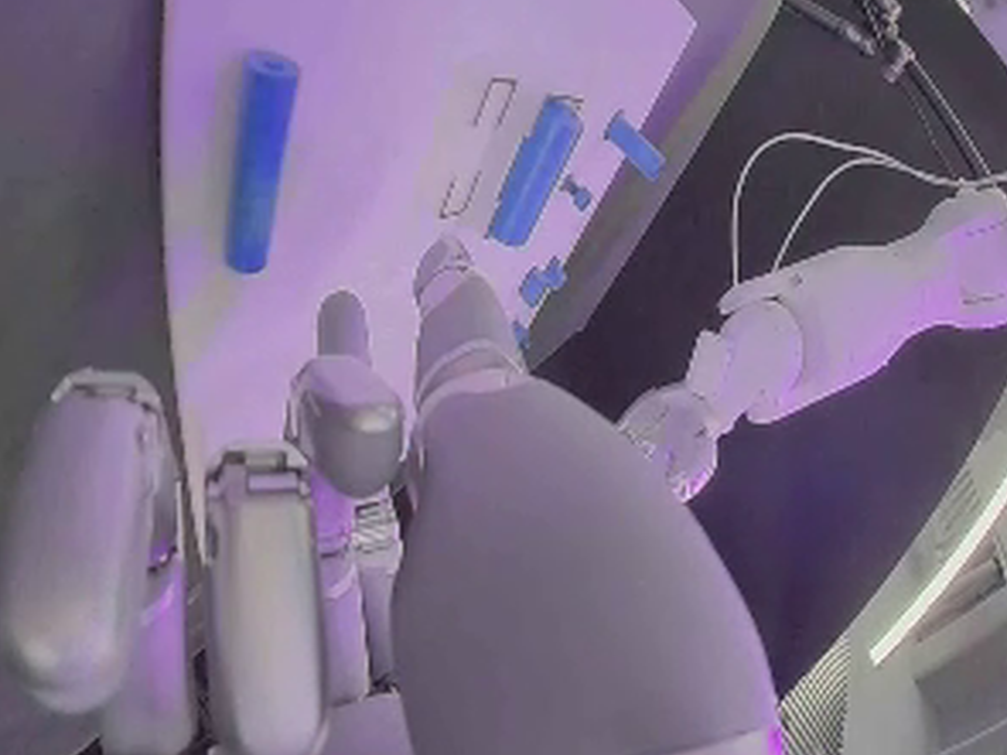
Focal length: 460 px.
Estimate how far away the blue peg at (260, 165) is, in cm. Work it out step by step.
True size ≈ 5.0 cm
Edge pixels: (250, 272), (272, 51)
Apparent size = sqrt((272 - 250)^2 + (272 - 51)^2) = 222 px
Depth = focal length * true size / apparent size = 460 * 5.0 / 222 = 10.4 cm
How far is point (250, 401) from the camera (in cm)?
19.6
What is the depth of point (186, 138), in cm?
9.8
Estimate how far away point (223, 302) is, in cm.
14.5
